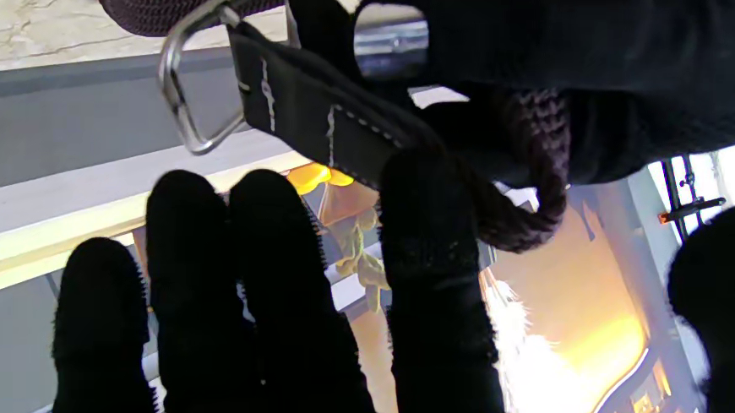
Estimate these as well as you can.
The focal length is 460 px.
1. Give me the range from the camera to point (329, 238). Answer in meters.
0.479
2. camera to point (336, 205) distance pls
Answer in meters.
0.497
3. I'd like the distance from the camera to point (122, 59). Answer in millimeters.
398
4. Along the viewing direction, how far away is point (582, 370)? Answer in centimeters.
72.8
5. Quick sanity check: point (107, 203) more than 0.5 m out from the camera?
No
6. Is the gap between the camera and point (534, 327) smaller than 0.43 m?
No
